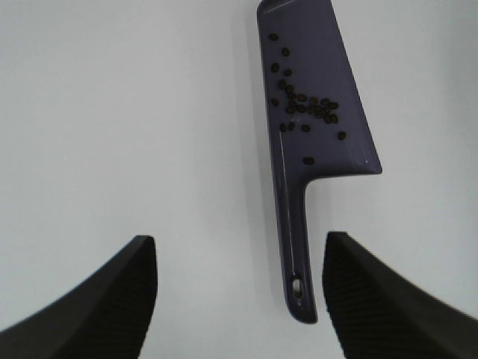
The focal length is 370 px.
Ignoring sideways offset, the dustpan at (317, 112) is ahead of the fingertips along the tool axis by 10.8 inches.
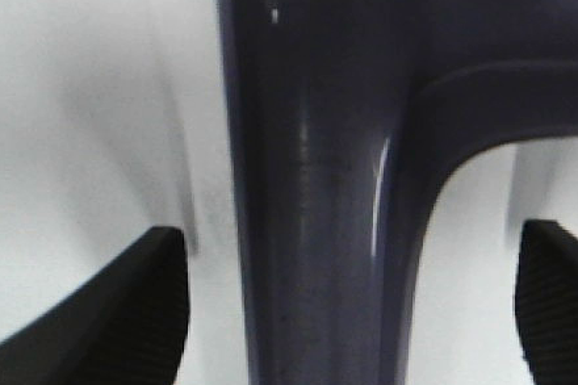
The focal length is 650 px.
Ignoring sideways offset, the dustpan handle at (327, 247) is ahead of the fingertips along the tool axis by 0.5 inches.
